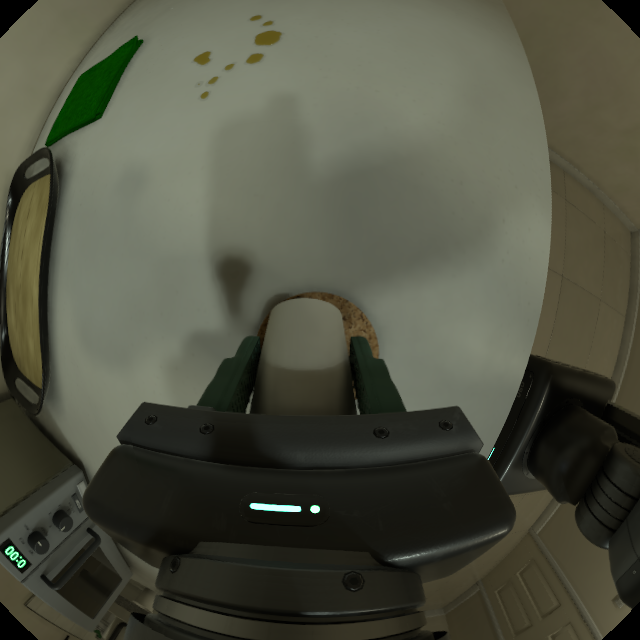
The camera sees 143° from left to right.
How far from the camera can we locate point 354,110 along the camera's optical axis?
178 mm

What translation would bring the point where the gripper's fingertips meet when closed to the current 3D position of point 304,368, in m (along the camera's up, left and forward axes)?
(-0.003, -0.002, -0.045)

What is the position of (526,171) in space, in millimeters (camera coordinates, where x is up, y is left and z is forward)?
(151, -210, 170)

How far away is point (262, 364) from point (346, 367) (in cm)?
4.4

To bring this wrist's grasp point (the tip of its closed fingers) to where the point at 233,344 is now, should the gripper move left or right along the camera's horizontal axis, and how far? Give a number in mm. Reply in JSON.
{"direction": "left", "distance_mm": 64}

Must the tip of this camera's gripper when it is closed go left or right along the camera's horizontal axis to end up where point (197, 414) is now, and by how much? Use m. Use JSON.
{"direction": "left", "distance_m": 0.029}

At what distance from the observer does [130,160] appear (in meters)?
0.20

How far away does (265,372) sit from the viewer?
124 millimetres

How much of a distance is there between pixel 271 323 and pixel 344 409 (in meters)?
0.06

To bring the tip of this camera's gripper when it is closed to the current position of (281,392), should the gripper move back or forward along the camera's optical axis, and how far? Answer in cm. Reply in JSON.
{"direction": "back", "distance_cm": 5.0}

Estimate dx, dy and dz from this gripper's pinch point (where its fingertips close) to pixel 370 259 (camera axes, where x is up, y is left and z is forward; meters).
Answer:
(0.066, -0.049, 0.032)

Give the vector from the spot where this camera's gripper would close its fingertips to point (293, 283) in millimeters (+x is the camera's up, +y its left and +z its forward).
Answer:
(48, 11, 38)

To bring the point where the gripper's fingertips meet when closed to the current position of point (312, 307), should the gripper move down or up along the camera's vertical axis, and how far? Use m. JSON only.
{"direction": "up", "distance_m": 0.026}

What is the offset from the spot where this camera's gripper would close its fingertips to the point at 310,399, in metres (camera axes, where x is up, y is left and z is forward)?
(-0.016, -0.005, -0.053)

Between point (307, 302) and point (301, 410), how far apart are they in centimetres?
5.9

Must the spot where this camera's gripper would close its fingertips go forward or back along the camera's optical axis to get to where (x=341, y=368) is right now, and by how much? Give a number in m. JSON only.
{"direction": "back", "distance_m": 0.035}

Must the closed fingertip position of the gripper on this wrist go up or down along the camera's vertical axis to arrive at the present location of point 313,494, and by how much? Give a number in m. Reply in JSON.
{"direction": "down", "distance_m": 0.019}

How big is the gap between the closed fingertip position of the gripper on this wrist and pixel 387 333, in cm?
7.4

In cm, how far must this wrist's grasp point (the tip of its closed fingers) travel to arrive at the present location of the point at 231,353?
8.3

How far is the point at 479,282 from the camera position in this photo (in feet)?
0.62
